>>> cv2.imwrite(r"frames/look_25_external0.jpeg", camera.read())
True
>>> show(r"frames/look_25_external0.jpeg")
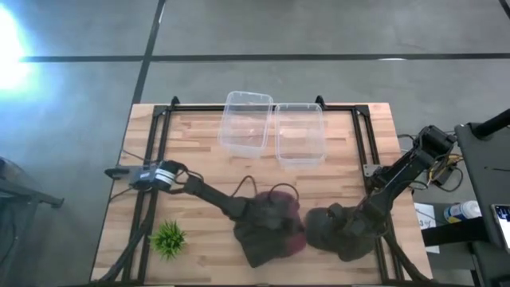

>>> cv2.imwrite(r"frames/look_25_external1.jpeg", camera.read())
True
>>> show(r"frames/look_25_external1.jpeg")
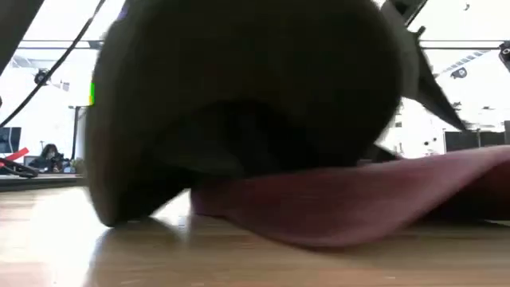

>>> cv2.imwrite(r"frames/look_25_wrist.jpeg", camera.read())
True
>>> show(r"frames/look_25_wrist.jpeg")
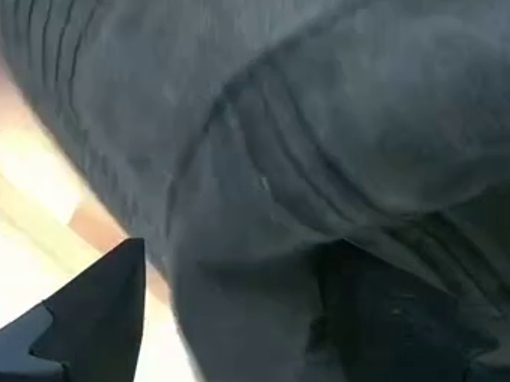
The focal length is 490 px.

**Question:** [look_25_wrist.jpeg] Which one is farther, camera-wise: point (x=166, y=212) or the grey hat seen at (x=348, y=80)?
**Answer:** Point (x=166, y=212).

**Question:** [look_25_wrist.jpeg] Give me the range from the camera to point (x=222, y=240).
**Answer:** ~9.2 cm.

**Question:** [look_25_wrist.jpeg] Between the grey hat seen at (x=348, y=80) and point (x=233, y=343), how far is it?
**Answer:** ~5.7 cm.

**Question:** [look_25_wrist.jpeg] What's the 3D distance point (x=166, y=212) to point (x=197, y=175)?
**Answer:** ~1.4 cm.

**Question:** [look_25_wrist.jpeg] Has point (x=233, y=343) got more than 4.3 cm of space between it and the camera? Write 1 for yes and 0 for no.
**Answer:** 1

